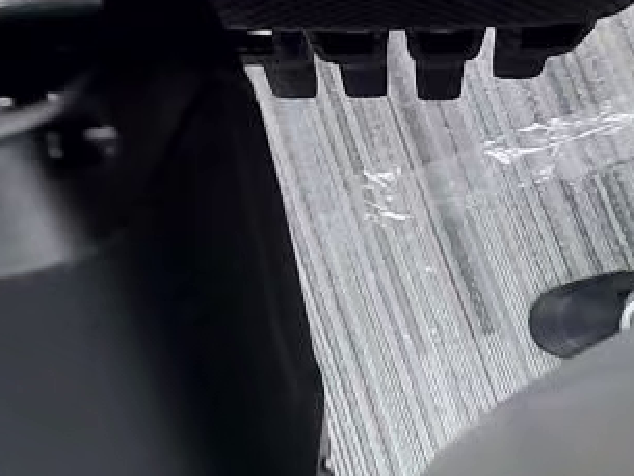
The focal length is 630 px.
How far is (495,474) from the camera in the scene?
9.7 centimetres

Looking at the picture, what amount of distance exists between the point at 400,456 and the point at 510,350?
6.02 inches

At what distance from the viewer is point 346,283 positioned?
650 millimetres

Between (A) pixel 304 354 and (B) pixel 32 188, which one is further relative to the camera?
(A) pixel 304 354

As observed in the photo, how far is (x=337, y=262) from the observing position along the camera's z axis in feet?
2.144

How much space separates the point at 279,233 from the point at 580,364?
0.117m

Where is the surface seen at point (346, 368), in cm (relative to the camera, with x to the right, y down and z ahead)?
(3.1, 13.1, 65.2)

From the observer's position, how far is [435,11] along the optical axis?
0.071 m

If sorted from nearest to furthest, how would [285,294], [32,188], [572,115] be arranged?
[32,188]
[285,294]
[572,115]

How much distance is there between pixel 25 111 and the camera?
45mm

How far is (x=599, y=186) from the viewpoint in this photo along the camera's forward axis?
543 mm

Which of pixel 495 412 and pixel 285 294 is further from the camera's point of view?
pixel 495 412

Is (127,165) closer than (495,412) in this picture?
Yes

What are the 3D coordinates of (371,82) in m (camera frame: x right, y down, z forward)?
(0.012, -0.034, 0.134)

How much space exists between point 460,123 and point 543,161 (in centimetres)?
8.8

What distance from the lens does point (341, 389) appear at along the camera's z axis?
0.655m

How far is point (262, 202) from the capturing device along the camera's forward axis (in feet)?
0.209

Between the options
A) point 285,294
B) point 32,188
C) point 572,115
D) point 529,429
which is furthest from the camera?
point 572,115

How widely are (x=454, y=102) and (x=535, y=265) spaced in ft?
0.571

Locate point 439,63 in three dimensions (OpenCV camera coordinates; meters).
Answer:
(0.024, -0.035, 0.120)

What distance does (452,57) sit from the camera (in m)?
0.115
